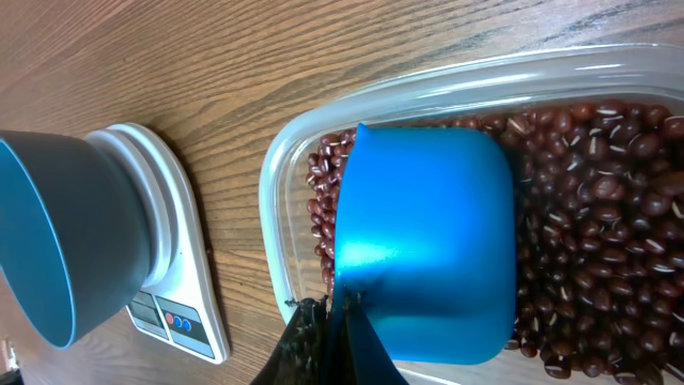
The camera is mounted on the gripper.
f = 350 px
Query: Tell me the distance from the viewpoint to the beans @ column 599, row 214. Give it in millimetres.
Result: 104
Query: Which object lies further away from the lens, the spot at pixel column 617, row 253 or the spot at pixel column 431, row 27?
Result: spot at pixel column 431, row 27
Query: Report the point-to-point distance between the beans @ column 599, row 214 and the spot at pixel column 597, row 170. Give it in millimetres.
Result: 13
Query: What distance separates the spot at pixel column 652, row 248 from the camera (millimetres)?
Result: 100
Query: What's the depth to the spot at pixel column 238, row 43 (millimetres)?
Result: 232
